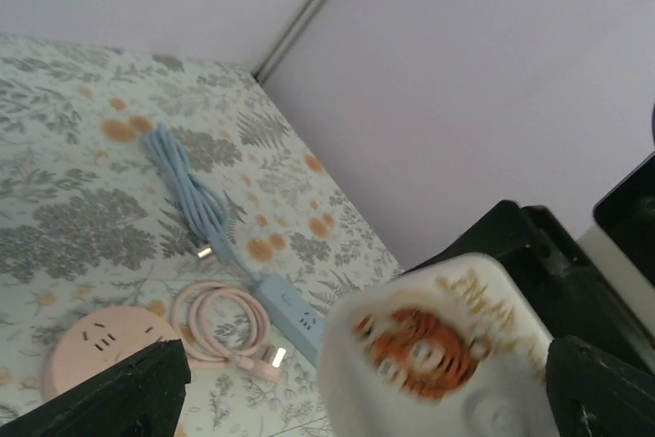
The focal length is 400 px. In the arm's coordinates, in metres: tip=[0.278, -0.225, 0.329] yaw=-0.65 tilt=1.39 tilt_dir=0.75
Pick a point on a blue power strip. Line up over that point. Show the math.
Blue power strip: pixel (288, 310)
Spot straight below the gripper: (356, 364)
Error right in the picture ≈ 0.137 m (measured in the arm's xy plane; from this camera angle, the point appears left of the landing spot)
Error up in the picture ≈ 0.253 m
Picture right, in the arm's axes = (cos(yaw), sin(yaw)) = (cos(-0.65), sin(-0.65)) = (0.796, -0.605)
Picture up, in the arm's axes = (-sin(yaw), cos(yaw)) = (0.605, 0.796)
Move = error right × picture right + error up × picture up = 0.137 × (0.796, -0.605) + 0.253 × (0.605, 0.796) = (0.262, 0.119) m
New position = tip + move = (0.278, -0.225) + (0.262, 0.119) = (0.540, -0.106) m
Length of the move = √(0.262² + 0.119²) = 0.288 m
Lined up before the move (within 0.02 m)? 0.288 ≥ 0.02, so no
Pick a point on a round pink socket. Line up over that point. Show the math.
Round pink socket: pixel (96, 341)
Spot straight below the gripper: (356, 364)
Error right in the picture ≈ -0.037 m
Error up in the picture ≈ 0.131 m
Picture right, in the arm's axes = (cos(yaw), sin(yaw)) = (cos(-0.65), sin(-0.65)) = (0.796, -0.605)
Picture up, in the arm's axes = (-sin(yaw), cos(yaw)) = (0.605, 0.796)
Move = error right × picture right + error up × picture up = -0.037 × (0.796, -0.605) + 0.131 × (0.605, 0.796) = (0.050, 0.127) m
New position = tip + move = (0.278, -0.225) + (0.050, 0.127) = (0.328, -0.098) m
Length of the move = √(0.050² + 0.127²) = 0.136 m
Lined up before the move (within 0.02 m)? 0.136 ≥ 0.02, so no
